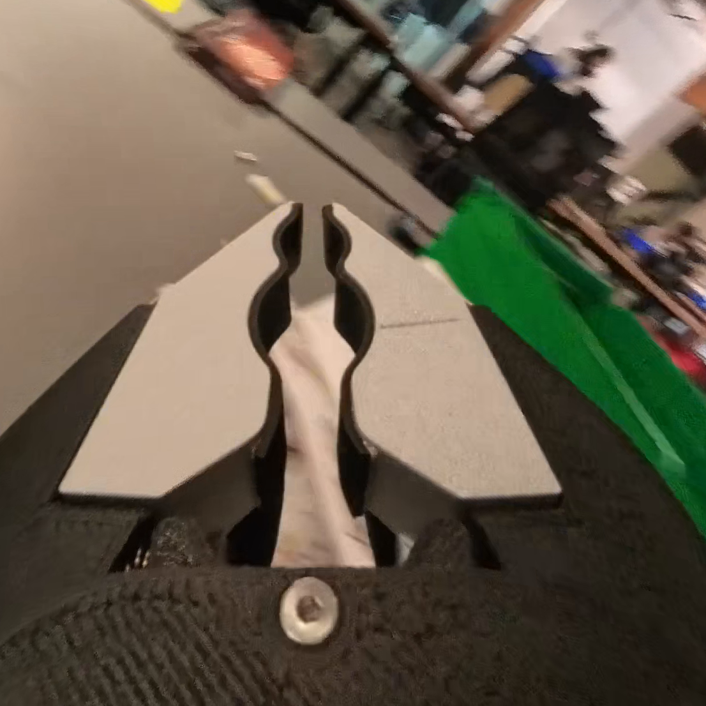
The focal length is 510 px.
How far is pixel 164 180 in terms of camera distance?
0.284 meters

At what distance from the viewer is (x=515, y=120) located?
1914mm

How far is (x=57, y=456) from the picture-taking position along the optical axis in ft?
0.231

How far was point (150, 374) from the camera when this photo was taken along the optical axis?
8.2 cm

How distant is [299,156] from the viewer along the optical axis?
46.2 centimetres

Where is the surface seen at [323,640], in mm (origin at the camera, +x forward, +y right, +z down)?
(56, -3, 26)

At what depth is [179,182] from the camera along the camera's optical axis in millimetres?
295

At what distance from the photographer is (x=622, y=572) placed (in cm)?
6.5

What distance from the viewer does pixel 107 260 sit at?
8.63 inches

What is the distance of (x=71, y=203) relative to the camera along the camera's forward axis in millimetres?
222

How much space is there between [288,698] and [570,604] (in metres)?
0.028

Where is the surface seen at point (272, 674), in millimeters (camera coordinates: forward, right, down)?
(52, -8, 27)

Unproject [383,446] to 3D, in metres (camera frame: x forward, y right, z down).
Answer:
(0.075, 0.004, 0.011)
